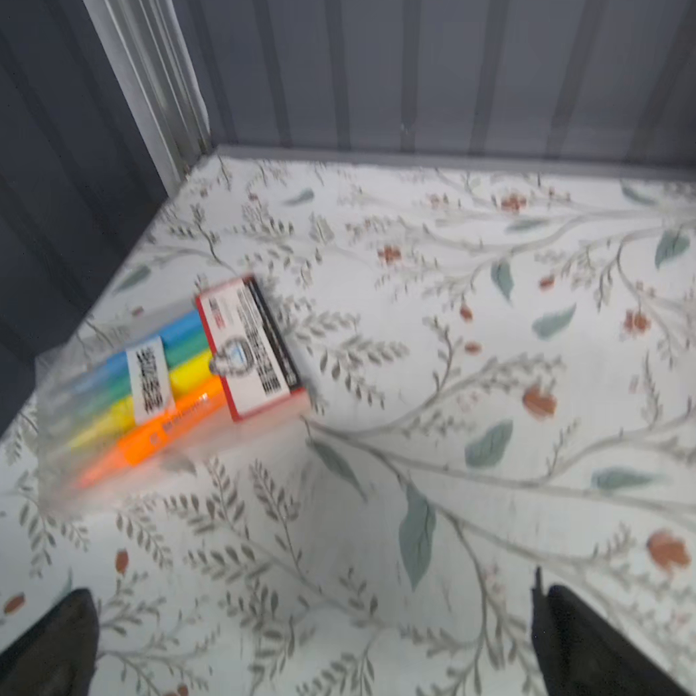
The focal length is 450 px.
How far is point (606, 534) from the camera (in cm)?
18.6
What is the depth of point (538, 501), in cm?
19.7
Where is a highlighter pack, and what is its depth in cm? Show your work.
Pixel: (184, 380)
Edge pixels: (37, 444), (279, 334)
Size in pixels = √((279 − 37)² + (444 − 334)²) = 266 px
True size ≈ 13.8 cm
Distance from the camera = focal length × true size / size in pixels = 450 × 13.8 / 266 = 23.3 cm
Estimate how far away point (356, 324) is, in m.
0.27
